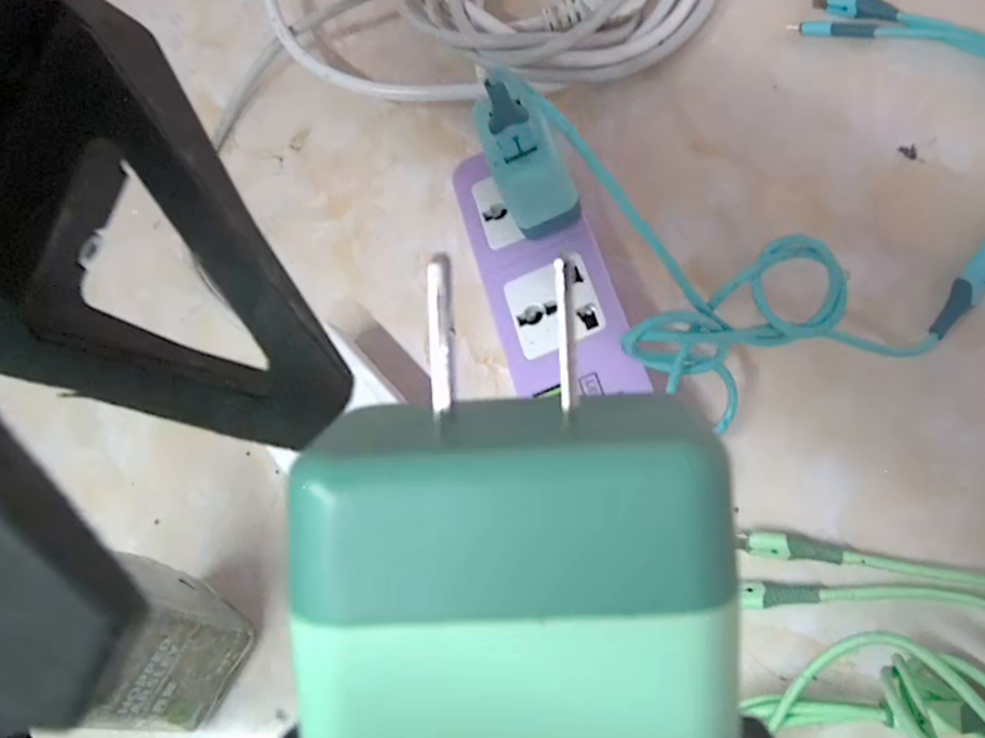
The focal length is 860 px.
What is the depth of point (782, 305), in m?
0.348
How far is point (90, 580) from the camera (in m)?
0.083
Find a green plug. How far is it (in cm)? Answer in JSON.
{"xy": [506, 557], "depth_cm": 7.5}
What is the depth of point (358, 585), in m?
0.076
